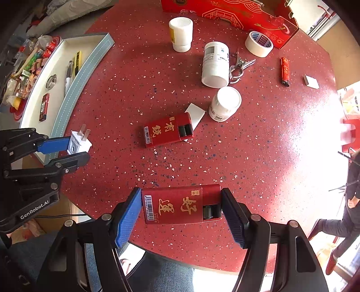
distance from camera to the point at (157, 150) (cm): 19.5
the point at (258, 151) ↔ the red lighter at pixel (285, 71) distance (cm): 17.9
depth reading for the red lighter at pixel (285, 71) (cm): 17.7
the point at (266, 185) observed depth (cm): 18.8
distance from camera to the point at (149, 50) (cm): 19.6
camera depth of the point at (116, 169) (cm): 19.7
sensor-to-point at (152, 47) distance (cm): 19.5
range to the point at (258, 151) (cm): 18.9
